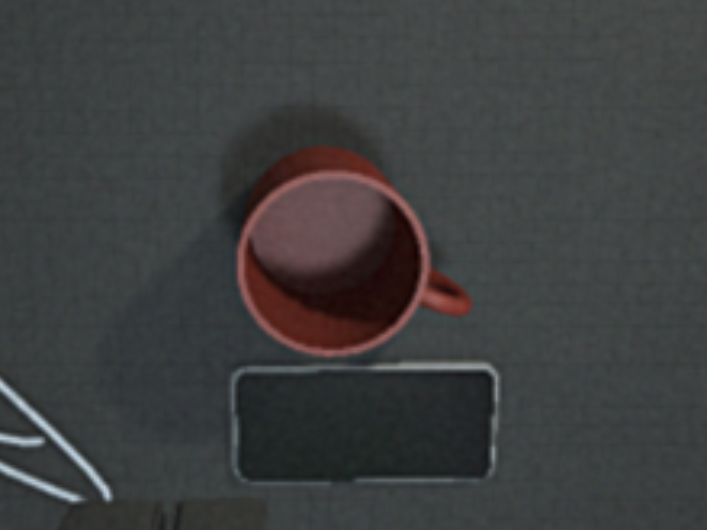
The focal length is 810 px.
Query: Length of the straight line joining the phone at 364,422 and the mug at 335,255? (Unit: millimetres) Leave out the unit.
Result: 106
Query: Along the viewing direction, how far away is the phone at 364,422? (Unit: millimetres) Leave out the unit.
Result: 500
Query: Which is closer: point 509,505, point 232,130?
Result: point 232,130
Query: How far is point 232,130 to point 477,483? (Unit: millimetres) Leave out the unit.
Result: 269
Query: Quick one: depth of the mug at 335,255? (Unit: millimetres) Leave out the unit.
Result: 475
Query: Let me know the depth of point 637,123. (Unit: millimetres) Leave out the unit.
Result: 475
